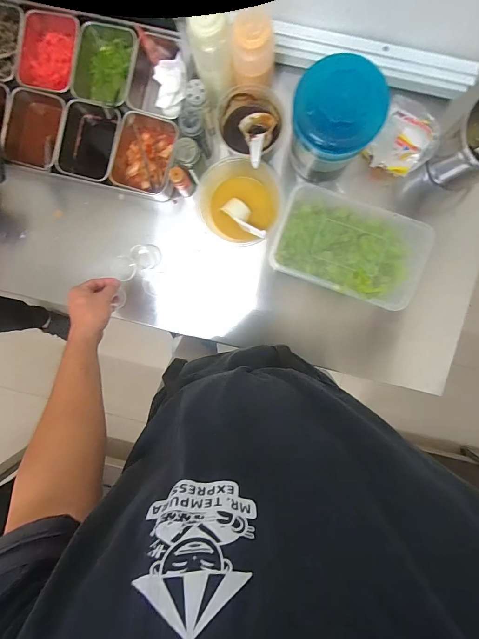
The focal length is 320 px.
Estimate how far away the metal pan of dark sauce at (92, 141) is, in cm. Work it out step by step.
Endpoints: (96, 105), (80, 179)
True size: about 14.4 cm
Size in the image = sqrt((96 - 80)^2 + (179 - 105)^2) = 76 px
Depth = focal length * true size / size in the image = 320 * 14.4 / 76 = 60.6 cm
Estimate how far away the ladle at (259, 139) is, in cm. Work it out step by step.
Endpoints: (272, 114), (252, 168)
True size: about 9.7 cm
Size in the image = sqrt((272 - 252)^2 + (168 - 114)^2) = 58 px
Depth = focal length * true size / size in the image = 320 * 9.7 / 58 = 53.5 cm
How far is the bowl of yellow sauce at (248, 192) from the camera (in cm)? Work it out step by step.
Endpoints: (240, 158), (240, 246)
True size: about 16.0 cm
Size in the image = 246 - 158 = 88 px
Depth = focal length * true size / size in the image = 320 * 16.0 / 88 = 58.2 cm
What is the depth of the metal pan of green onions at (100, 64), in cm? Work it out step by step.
Endpoints: (112, 24), (96, 105)
True size: about 14.8 cm
Size in the image = sqrt((112 - 96)^2 + (105 - 24)^2) = 83 px
Depth = focal length * true size / size in the image = 320 * 14.8 / 83 = 57.1 cm
